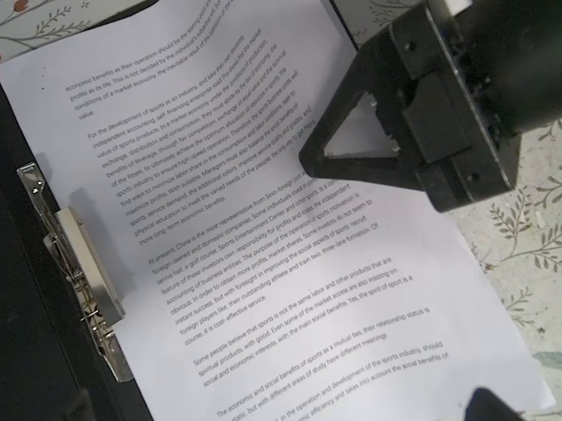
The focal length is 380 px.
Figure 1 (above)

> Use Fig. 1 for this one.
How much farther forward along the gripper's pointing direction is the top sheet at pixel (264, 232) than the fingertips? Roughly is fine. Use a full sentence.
For the fingertips to be even with the top sheet at pixel (264, 232), the arm must advance 145 mm.
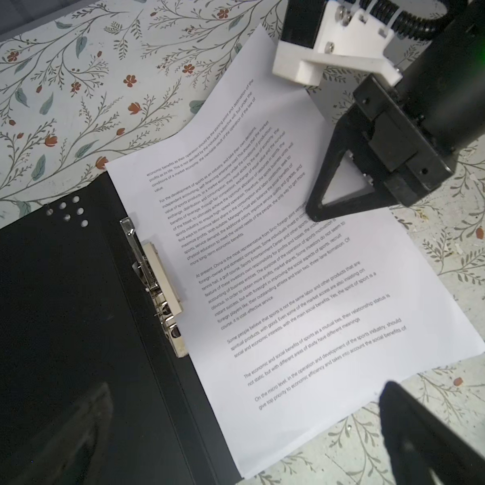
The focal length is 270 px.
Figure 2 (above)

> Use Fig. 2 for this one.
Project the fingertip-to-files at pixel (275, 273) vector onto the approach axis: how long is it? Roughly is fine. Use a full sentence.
The remaining forward travel before the fingers are even with the files at pixel (275, 273) is 161 mm.
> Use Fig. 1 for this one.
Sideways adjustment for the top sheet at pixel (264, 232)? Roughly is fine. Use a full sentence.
The side offset from the fingertips to the top sheet at pixel (264, 232) works out to 6 mm left.
